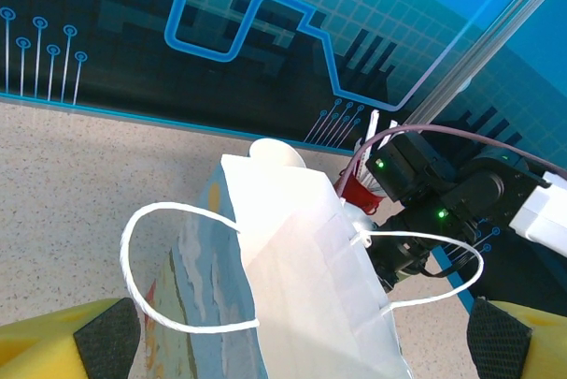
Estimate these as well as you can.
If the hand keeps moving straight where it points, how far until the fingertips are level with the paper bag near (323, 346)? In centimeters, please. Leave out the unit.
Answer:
16.4
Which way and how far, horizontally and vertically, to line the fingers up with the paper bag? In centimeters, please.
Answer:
right by 2.0 and down by 21.3
